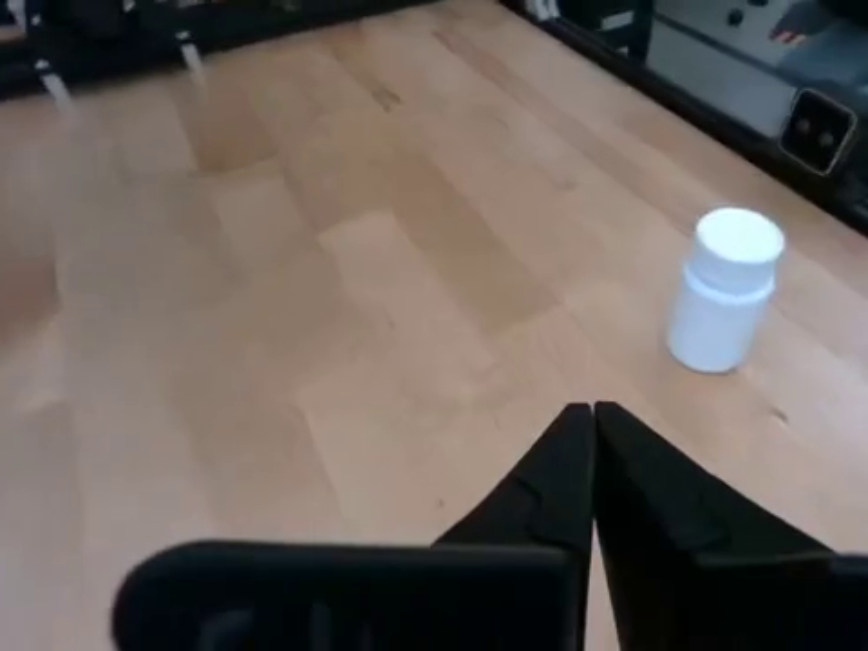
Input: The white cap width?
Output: about 32 mm
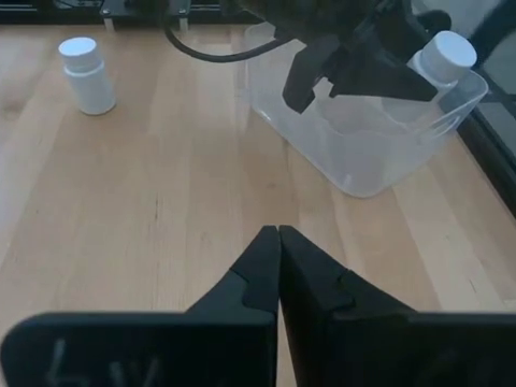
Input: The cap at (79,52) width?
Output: about 34 mm
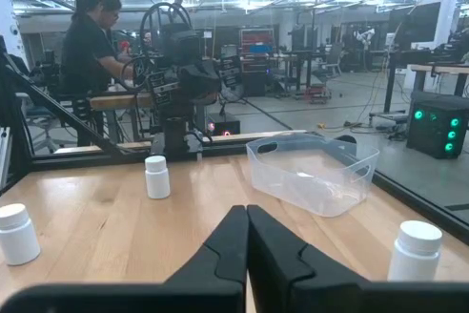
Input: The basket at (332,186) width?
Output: about 206 mm
